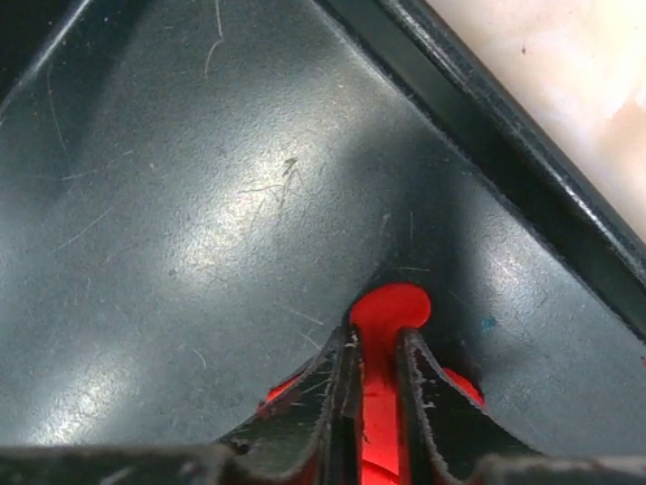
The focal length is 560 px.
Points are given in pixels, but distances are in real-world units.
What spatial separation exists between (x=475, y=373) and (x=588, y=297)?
0.036m

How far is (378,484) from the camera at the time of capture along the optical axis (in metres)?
0.145

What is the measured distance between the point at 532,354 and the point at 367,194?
0.202 feet

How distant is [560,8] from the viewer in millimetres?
119

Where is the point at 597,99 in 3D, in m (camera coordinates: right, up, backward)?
(0.063, 0.033, -0.123)

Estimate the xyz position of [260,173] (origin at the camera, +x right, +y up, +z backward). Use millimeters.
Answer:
(-15, 17, -142)

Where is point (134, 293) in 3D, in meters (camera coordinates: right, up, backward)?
(-0.050, -0.014, -0.158)

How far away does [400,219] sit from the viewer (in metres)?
0.140

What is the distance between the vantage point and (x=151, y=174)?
147 millimetres

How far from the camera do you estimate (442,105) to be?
0.408ft

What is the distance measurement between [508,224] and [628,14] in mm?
54

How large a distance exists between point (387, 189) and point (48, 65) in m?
0.086

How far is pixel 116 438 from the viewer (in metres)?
0.174

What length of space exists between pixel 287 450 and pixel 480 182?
8.6 centimetres

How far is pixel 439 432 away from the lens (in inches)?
3.03

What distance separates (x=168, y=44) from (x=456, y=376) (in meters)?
0.109

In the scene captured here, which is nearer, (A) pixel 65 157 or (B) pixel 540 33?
(B) pixel 540 33

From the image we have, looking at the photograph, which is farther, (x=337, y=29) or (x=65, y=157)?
(x=65, y=157)

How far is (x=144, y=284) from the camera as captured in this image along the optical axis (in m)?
0.157

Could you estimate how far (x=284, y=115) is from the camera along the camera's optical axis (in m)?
0.137

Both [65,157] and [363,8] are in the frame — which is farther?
[65,157]
